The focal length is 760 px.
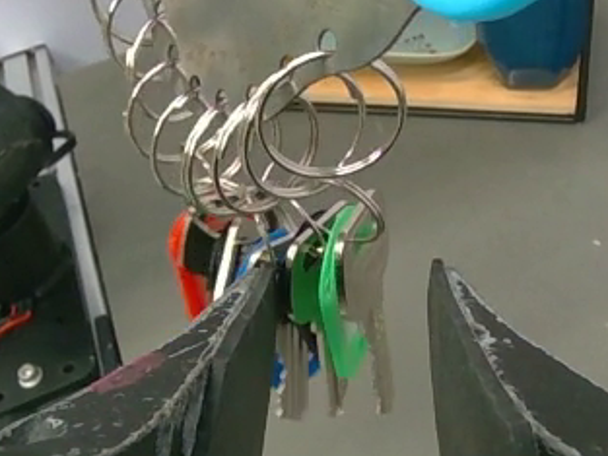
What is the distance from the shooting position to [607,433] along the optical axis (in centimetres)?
7.3

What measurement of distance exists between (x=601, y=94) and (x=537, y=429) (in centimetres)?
52.2

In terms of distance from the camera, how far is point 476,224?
47.9 cm

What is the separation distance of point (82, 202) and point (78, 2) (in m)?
0.253

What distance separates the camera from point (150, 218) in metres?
0.542

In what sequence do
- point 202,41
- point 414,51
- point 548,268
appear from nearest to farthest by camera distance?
point 202,41 → point 548,268 → point 414,51

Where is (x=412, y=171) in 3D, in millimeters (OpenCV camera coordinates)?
(76, -39, 525)

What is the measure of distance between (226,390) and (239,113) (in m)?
0.048

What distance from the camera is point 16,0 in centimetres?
70.3

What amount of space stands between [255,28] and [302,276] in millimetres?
48

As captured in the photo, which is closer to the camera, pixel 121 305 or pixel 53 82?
pixel 121 305

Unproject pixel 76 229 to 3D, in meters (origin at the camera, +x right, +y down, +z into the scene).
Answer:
(-0.157, 0.001, 0.546)

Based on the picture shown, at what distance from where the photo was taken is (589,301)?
0.423 meters

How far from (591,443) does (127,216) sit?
50.3cm

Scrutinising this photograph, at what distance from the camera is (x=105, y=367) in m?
0.458

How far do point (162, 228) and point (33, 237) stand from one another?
8.9cm

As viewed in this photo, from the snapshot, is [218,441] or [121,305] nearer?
[218,441]

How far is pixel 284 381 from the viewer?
6.10 inches

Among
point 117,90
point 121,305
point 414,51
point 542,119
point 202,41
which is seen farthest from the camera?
point 117,90

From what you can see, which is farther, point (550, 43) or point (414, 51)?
point (414, 51)

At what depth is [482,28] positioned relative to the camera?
1.671 ft

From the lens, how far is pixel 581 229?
46.0cm

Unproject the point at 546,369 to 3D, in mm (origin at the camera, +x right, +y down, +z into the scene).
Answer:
(30, 18, 94)
